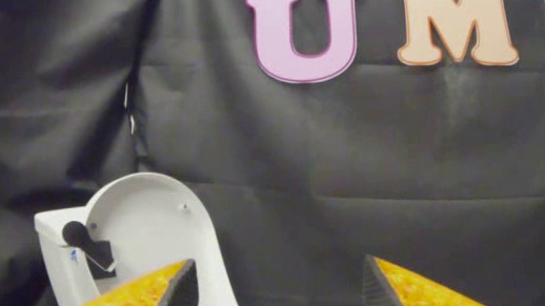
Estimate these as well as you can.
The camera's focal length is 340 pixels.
The depth at pixel (437,174) is 75.6 cm.
Pixel (317,210) is at a depth of 85.2 cm.
Pixel (64,124) has a depth from the camera of 72.2 cm.
